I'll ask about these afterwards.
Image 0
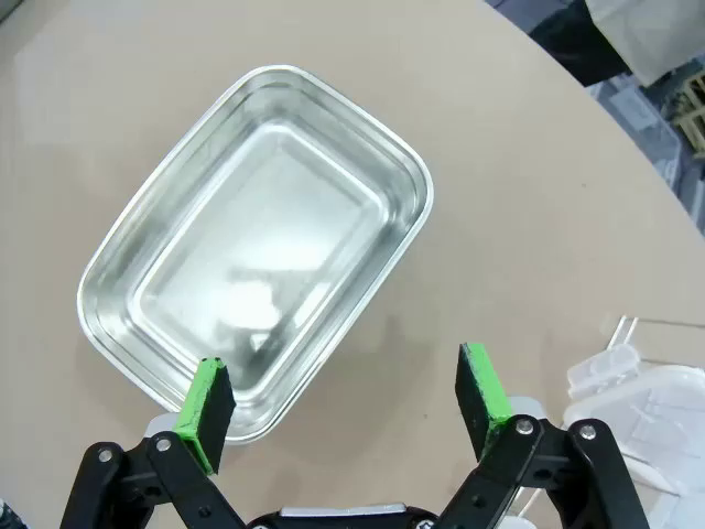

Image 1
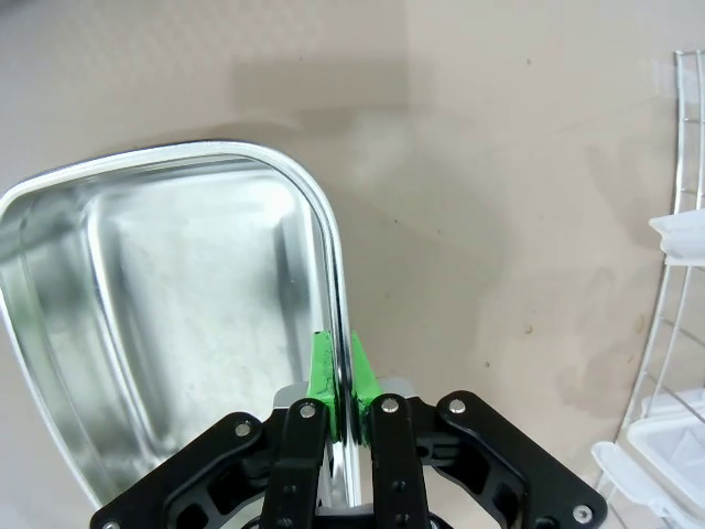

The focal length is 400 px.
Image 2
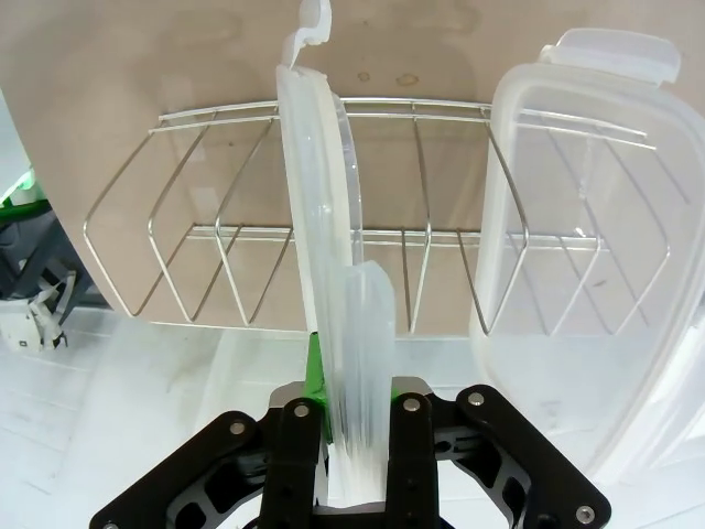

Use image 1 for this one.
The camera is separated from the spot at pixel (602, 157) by 15.3 cm.
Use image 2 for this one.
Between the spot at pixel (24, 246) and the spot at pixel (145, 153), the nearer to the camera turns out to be the spot at pixel (145, 153).
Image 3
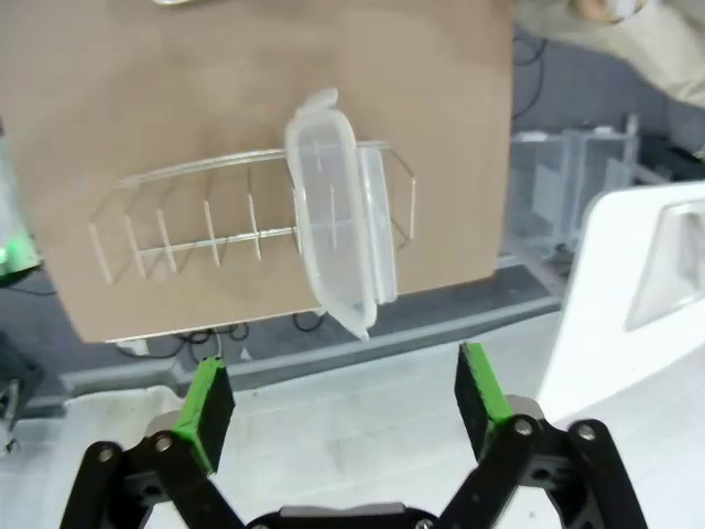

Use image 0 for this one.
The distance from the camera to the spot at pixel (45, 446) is 20.6 cm.
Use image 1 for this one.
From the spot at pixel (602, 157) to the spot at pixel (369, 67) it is 11.0 cm.
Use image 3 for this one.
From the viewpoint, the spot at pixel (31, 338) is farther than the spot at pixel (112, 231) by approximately 108.8 cm.
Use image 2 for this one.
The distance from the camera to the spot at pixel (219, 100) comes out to 20.7 cm.
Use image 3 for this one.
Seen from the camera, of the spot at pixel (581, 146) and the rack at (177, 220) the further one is the spot at pixel (581, 146).
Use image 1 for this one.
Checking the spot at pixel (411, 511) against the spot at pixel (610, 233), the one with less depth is the spot at pixel (411, 511).
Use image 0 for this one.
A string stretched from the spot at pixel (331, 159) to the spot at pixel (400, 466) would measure 20.9 cm.
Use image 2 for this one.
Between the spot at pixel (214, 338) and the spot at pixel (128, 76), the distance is 150.0 cm.
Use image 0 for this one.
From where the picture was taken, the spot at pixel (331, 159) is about 25.8 cm away.
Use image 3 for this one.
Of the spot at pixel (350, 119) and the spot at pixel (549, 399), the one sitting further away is the spot at pixel (549, 399).
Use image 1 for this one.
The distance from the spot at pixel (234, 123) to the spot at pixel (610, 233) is 17.3 cm.
